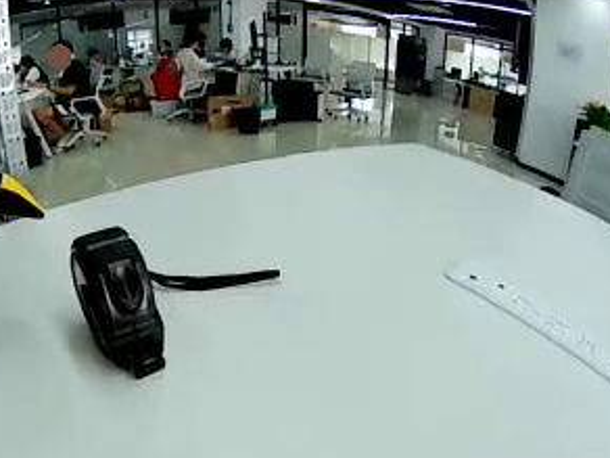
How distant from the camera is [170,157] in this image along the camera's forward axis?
146.05 inches

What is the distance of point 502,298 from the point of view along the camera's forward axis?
1.412 ft

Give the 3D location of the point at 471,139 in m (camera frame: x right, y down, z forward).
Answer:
(2.217, -1.271, 5.544)

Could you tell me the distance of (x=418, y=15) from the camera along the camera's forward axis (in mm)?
6188

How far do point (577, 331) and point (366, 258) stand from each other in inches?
9.66

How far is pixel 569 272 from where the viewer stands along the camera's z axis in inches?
20.52

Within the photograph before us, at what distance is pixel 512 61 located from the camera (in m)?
5.400

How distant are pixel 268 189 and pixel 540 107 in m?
5.311

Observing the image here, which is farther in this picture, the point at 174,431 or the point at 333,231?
the point at 333,231

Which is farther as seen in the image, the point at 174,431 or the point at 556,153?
the point at 556,153

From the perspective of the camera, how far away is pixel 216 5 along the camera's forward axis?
5959 mm

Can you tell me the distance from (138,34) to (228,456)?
6.435m

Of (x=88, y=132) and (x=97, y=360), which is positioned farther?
(x=88, y=132)

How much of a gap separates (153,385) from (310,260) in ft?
0.745

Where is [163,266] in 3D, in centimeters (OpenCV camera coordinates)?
(-13.9, 3.5, 42.2)

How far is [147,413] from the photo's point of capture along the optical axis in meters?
0.246

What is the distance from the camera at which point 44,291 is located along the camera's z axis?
0.368 metres
